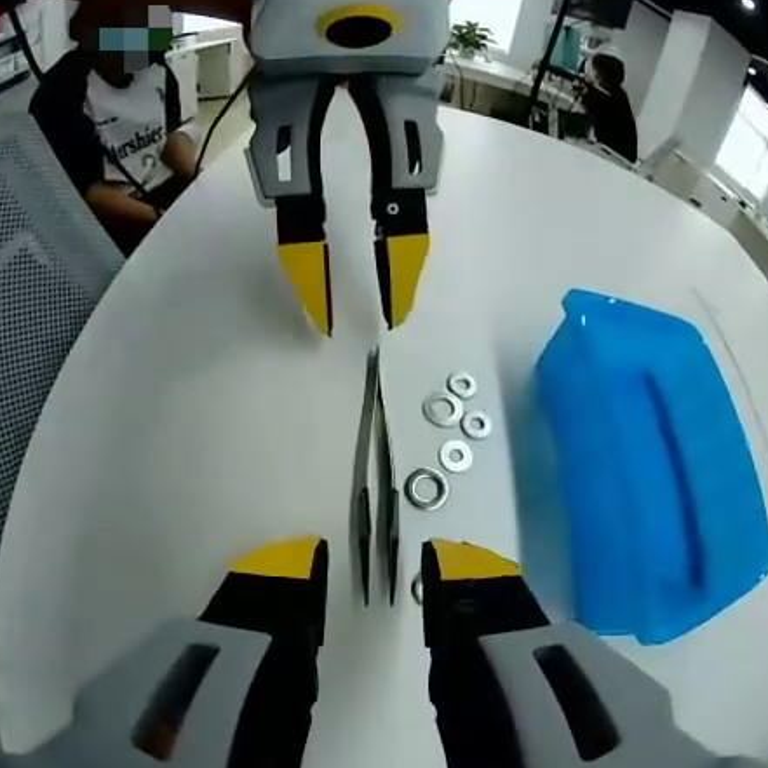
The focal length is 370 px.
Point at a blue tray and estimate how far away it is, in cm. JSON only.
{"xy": [664, 505], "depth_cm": 15.6}
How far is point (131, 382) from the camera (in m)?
0.161
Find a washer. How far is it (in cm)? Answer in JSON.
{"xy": [424, 476], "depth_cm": 15.6}
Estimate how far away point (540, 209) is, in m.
0.333
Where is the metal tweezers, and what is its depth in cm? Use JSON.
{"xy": [373, 424], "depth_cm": 16.9}
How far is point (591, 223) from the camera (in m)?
0.341
